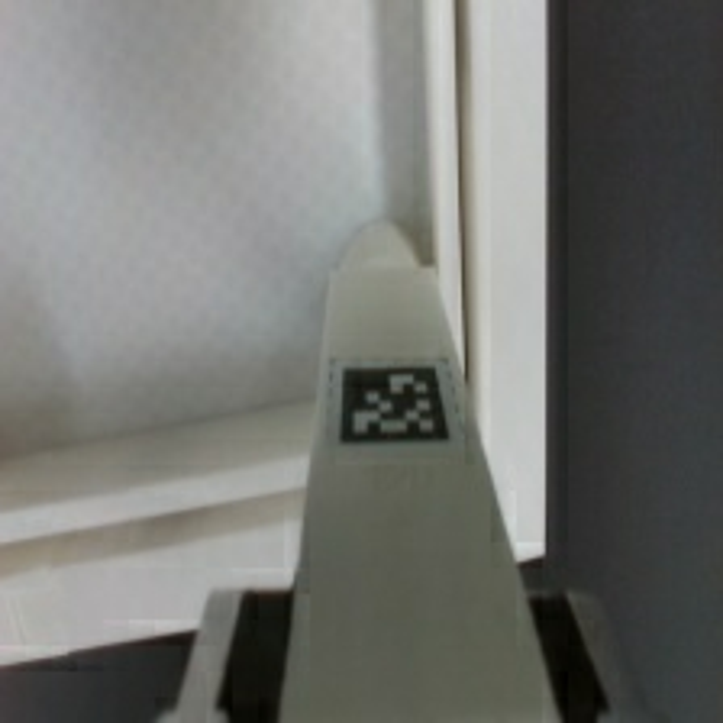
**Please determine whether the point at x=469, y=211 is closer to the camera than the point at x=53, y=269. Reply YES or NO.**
YES.

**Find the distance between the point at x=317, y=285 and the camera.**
18.5 cm or so.

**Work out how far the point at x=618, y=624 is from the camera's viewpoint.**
Roughly 21.8 cm from the viewpoint.

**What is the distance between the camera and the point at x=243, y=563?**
Looks like 17.7 cm.

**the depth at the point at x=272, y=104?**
Its depth is about 17.2 cm.

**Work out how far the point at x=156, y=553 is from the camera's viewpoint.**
Around 17.7 cm.

